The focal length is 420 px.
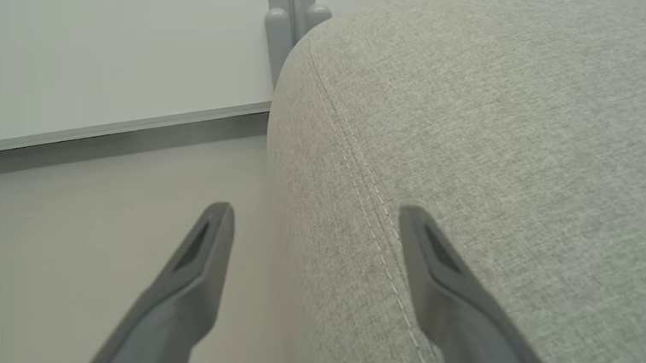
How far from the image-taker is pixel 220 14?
2.083 ft

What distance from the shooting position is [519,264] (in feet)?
0.44

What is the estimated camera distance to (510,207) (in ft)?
0.49

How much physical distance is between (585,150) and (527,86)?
4.9 centimetres

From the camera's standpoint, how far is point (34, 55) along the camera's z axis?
608 mm

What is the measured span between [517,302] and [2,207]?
2.631 feet

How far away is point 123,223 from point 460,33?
565 millimetres

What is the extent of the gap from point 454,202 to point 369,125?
0.227 feet

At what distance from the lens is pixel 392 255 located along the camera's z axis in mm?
160

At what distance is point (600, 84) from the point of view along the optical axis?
18.7 centimetres

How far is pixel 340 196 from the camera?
7.81 inches

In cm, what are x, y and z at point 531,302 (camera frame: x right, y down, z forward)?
(6.2, 3.6, 12.6)

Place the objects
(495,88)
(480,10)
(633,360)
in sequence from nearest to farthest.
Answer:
(633,360) → (495,88) → (480,10)

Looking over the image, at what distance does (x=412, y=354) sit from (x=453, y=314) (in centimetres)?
6.5

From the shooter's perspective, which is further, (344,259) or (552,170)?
(344,259)

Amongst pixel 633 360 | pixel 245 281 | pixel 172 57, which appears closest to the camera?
pixel 633 360

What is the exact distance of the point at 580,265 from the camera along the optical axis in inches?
5.05

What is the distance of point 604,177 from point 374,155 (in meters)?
0.09

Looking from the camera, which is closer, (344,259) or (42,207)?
(344,259)

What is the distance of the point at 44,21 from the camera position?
584mm

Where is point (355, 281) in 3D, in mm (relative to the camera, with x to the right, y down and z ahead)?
(13, 41, 168)

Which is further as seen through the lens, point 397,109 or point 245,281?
point 245,281

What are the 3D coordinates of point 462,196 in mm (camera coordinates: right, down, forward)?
(53, 6, 161)
